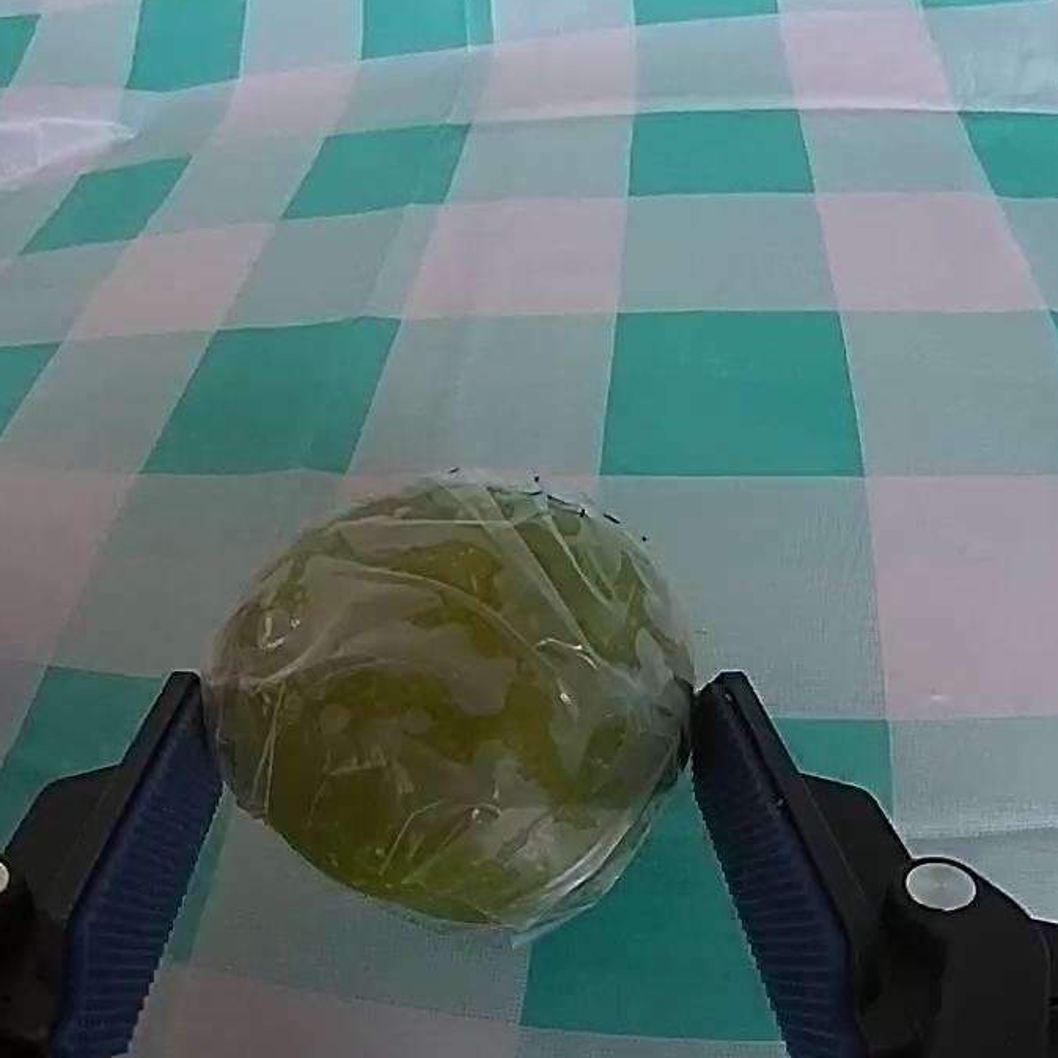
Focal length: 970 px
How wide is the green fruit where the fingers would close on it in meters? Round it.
About 0.05 metres.
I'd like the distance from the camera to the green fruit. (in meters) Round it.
About 0.10 metres.
